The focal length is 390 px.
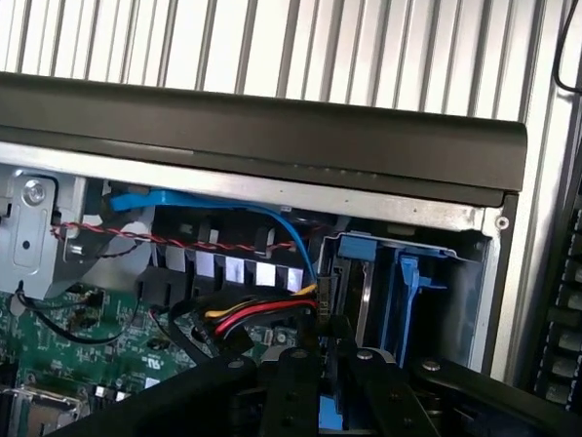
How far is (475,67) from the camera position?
31.7 centimetres

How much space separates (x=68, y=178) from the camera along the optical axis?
262 mm

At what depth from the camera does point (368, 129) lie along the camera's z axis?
156 millimetres

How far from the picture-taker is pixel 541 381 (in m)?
0.269

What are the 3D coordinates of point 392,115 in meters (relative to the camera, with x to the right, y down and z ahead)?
(0.042, -0.043, 0.158)

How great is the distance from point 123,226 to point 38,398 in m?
0.237

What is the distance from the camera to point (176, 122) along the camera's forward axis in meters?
0.171

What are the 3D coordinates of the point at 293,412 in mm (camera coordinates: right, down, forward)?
(1, 40, 79)

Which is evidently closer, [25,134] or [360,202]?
[360,202]

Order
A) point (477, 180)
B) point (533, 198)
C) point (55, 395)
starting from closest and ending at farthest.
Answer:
point (477, 180) < point (533, 198) < point (55, 395)

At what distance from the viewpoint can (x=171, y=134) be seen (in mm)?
172

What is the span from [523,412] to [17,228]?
309 millimetres

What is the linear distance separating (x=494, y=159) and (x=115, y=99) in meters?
0.167

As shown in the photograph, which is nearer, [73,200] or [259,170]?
[259,170]

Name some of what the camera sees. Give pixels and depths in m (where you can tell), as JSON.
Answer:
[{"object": "disk", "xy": [407, 299], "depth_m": 0.189}, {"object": "blue cable", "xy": [216, 201]}]

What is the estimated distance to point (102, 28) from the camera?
1.233 feet

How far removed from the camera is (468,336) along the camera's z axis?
0.537 feet

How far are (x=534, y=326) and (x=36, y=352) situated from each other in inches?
17.08
